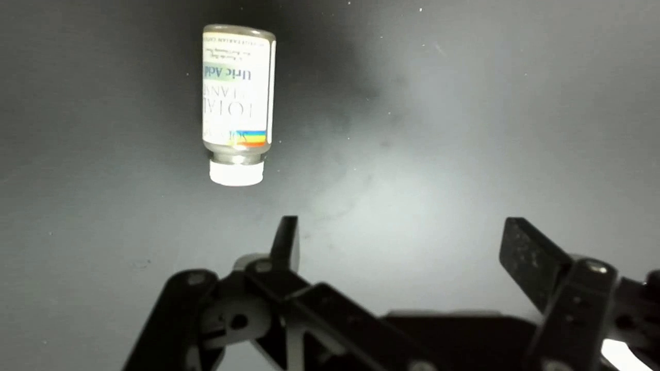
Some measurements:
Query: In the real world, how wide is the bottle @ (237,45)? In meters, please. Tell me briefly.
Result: Measured across, the bottle @ (237,45) comes to 0.047m.
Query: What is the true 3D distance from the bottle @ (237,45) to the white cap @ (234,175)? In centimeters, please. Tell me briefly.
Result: Straight-line distance, the bottle @ (237,45) to the white cap @ (234,175): 8.9cm.
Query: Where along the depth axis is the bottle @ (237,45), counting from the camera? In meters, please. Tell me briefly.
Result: In camera coordinates, the bottle @ (237,45) has a depth of 0.245m.
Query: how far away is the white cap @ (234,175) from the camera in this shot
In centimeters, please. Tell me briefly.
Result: The distance between the lens and the white cap @ (234,175) is 27.3cm.
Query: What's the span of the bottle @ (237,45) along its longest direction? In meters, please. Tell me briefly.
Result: Measured end to end, the bottle @ (237,45) is approximately 0.108m.
